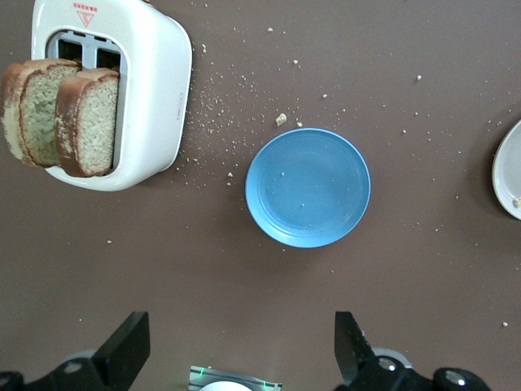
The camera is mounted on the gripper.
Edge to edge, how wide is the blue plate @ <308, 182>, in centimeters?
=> approximately 19.6 cm
